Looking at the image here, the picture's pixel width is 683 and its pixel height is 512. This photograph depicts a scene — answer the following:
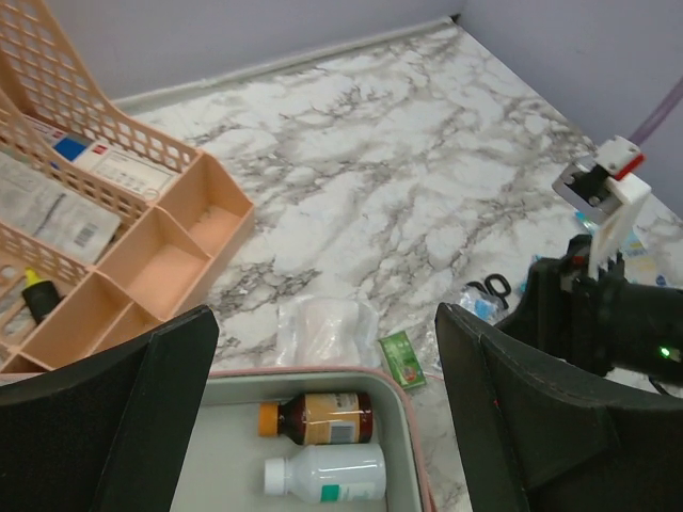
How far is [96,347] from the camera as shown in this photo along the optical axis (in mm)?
345

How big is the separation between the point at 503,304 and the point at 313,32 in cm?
52.2

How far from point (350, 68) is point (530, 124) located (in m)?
0.32

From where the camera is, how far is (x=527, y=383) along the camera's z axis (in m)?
0.08

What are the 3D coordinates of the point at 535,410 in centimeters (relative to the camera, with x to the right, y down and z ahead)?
(3.4, 2.7, 7.5)

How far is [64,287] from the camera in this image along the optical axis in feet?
1.37

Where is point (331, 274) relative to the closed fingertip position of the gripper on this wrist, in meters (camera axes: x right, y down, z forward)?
(-0.009, -0.003, 0.340)

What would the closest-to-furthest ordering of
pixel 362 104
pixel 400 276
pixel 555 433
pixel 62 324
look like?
pixel 555 433 → pixel 62 324 → pixel 400 276 → pixel 362 104

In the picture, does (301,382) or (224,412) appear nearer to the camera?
(301,382)

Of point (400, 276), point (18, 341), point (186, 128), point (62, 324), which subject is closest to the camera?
point (62, 324)

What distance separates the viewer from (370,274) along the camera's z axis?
49.9 centimetres

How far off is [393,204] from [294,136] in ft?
0.57

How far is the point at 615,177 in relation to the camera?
0.23 meters

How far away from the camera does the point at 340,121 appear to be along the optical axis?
2.045 ft

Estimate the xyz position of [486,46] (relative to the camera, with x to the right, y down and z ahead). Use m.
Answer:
(0.286, -0.437, 0.842)

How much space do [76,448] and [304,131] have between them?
0.57m

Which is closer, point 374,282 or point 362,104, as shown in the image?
point 374,282

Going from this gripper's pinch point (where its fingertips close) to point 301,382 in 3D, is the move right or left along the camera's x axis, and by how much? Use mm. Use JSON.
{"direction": "left", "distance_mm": 30}

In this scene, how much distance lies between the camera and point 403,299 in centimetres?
49.0

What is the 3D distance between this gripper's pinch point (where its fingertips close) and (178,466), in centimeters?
6.5

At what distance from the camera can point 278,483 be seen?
33.4 centimetres

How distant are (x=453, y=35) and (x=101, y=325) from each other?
77.9 cm

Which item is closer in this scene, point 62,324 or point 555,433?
point 555,433

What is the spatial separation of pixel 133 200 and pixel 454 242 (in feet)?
1.24

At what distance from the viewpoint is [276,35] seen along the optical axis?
64.7cm

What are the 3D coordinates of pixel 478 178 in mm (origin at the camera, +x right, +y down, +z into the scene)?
(196, -122, 615)

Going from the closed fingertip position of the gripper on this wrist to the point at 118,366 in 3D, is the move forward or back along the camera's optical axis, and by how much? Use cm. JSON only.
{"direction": "back", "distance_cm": 6.1}
